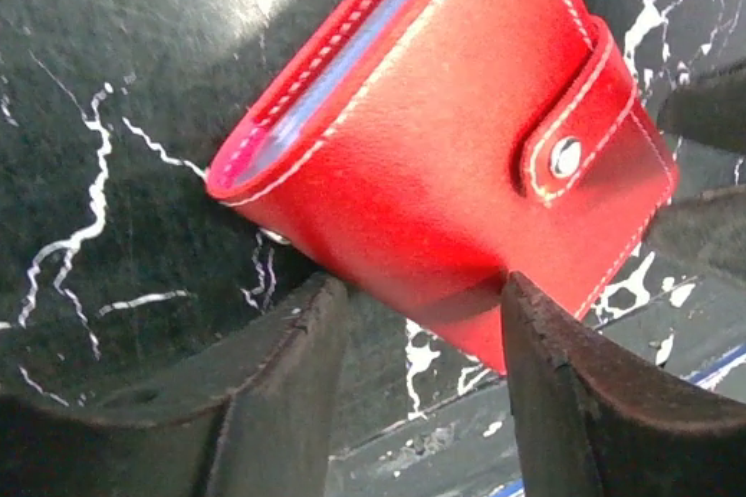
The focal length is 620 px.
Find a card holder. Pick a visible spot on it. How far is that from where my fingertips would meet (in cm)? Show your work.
Where the fingertips would meet: at (420, 277), depth ~ 14.9 cm
Card holder: at (450, 125), depth ~ 11.9 cm
Ahead = object depth - fingertip depth = 11.9 - 14.9 = -3.0 cm
Right of the fingertips ~ 0.6 cm
Down from the fingertips ~ -3.2 cm
Distance = sqrt(ahead**2 + right**2 + down**2) = sqrt((-3.0)**2 + 0.6**2 + (-3.2)**2) = 4.4 cm
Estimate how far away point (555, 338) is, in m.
0.096
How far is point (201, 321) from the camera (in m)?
0.136
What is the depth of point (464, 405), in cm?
20.4
